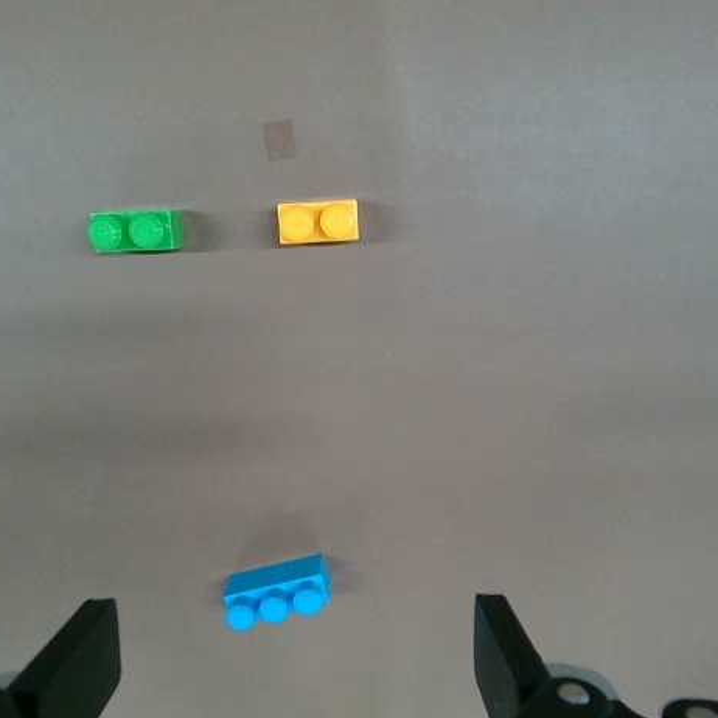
If a push sent the yellow block near column 303, row 221 sliding toward the green plastic brick near column 137, row 229, which direction would it head from the camera's viewpoint, left or right? left
If the image were flipped vertically, which would be further left, the green plastic brick near column 137, row 229 or the yellow block near column 303, row 221? the green plastic brick
